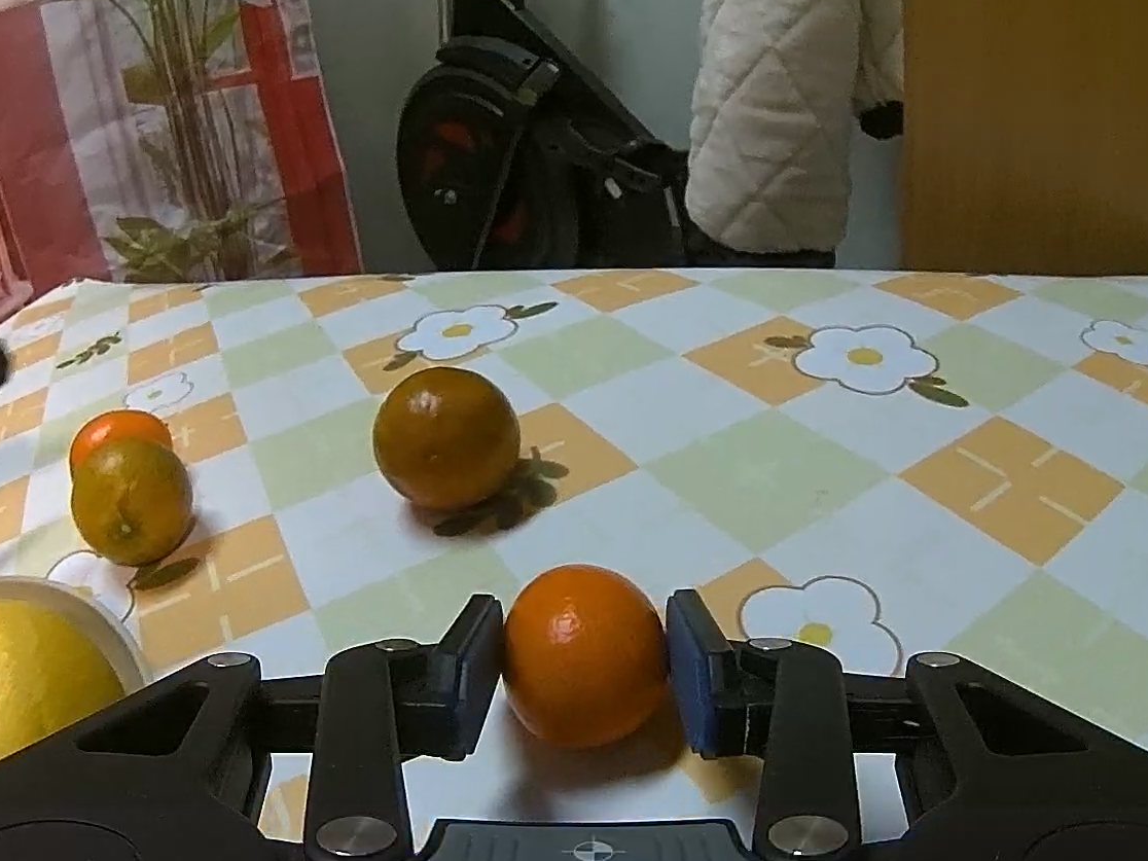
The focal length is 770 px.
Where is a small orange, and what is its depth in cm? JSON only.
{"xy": [581, 634], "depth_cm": 12.9}
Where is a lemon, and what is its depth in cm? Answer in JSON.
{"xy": [4, 675], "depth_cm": 11.8}
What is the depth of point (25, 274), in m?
0.788
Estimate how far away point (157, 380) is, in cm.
35.4
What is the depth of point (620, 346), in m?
0.320
